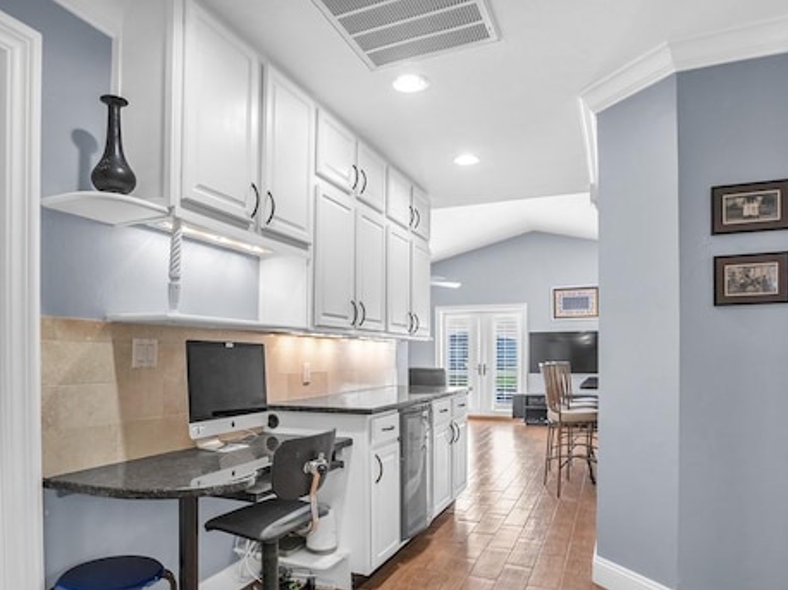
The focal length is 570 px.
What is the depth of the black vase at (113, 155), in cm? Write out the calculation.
Edges: (113, 94), (113, 193)
Physical size ≈ 34.8 cm
Size in the image = 193 − 94 = 99 px
Depth = focal length × physical size / size in the image = 570 × 34.8 / 99 = 200.4 cm
